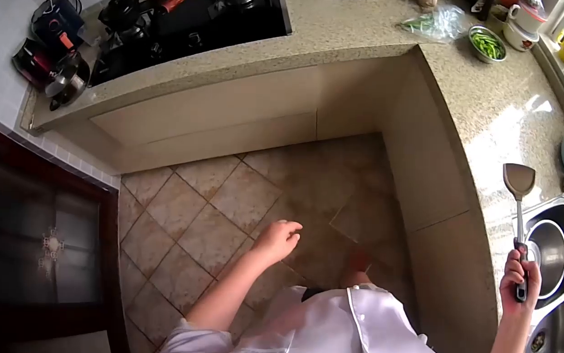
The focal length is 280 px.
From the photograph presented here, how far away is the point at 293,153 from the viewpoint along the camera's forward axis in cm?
154.2

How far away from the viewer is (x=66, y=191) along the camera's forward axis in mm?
1214

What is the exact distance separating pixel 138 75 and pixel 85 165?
0.822m

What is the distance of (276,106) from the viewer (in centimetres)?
129.6

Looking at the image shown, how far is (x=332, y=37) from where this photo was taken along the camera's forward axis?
2.536 ft

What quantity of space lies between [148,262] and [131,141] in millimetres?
687

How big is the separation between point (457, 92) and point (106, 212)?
1874mm

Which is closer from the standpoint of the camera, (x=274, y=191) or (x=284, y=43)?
(x=284, y=43)

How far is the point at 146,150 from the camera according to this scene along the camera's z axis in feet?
4.849

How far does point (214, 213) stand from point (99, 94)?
0.874 meters

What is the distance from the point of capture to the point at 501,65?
683mm

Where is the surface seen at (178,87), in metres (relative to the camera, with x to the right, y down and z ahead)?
(-0.336, -0.280, 0.829)

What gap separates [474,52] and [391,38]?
31.6 centimetres

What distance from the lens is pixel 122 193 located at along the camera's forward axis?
5.238 feet

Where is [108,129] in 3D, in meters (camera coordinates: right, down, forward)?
(-0.931, -0.231, 1.271)

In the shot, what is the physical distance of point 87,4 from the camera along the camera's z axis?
3.125ft

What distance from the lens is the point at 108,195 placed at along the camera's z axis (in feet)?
5.034

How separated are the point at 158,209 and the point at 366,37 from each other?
140.4 centimetres

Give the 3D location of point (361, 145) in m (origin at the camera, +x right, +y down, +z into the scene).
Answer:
(0.449, -0.173, 1.527)
